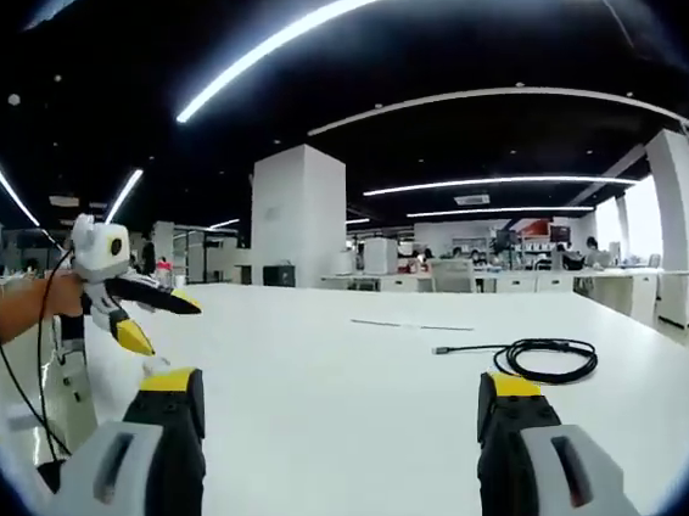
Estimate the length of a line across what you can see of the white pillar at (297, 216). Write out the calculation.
Actual size ≈ 147.1 cm
Edges: (252, 216), (345, 216)
Size in pixels = 345 - 252 = 93 px
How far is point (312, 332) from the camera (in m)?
0.54
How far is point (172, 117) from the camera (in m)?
2.35
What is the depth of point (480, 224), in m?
5.11
